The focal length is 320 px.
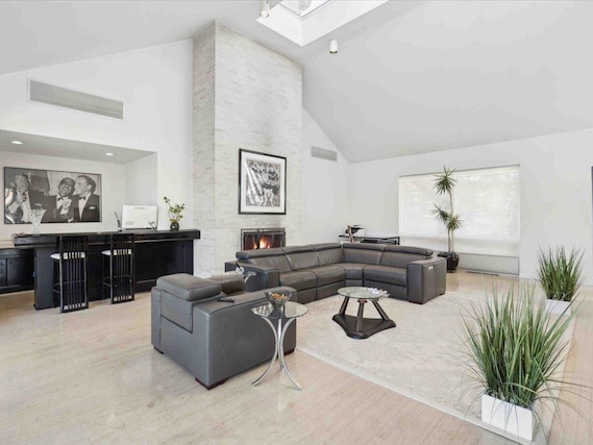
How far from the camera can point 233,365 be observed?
2470mm

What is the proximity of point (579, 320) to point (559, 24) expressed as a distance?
4055 millimetres

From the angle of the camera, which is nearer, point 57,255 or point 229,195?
point 57,255

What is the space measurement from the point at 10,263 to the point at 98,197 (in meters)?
1.89

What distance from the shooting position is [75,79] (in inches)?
181

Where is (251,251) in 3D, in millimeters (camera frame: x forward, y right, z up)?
(4809, -688, -445)

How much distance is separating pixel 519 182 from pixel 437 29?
3.59m

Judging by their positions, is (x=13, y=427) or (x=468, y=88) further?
(x=468, y=88)

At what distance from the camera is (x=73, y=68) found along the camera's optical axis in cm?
457

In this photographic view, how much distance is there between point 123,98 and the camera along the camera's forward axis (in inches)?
201

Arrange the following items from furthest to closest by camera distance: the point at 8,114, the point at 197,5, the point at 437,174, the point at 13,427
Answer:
the point at 437,174 > the point at 197,5 > the point at 8,114 > the point at 13,427

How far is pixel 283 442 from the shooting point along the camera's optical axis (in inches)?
71.8

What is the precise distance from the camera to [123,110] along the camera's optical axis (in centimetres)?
511

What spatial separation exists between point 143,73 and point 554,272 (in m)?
6.91

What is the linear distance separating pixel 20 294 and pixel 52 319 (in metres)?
1.74

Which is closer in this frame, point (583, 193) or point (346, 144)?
point (583, 193)

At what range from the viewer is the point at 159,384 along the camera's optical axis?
241cm

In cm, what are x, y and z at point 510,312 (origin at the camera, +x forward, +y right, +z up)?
(192, 125, -53)

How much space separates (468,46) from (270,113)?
11.7 feet

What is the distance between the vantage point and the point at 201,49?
5.79 metres

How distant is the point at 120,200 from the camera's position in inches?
259

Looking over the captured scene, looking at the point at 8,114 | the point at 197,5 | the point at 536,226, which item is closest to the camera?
the point at 8,114

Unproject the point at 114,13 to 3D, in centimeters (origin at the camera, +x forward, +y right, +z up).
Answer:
(394, -232, 266)
